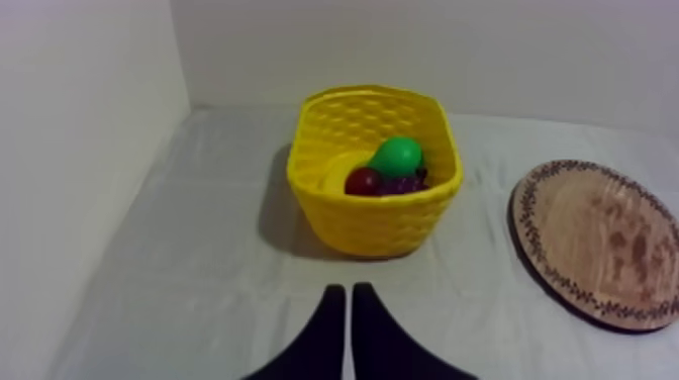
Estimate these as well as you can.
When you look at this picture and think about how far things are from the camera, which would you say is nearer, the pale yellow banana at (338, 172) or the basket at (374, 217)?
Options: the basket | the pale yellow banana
the basket
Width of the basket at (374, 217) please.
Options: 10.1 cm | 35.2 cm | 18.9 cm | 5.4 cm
18.9 cm
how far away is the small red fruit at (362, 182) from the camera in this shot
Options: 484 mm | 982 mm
484 mm
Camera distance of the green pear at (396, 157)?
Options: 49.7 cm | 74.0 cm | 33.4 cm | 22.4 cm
49.7 cm
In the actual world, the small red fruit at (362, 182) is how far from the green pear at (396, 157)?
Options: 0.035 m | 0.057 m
0.057 m
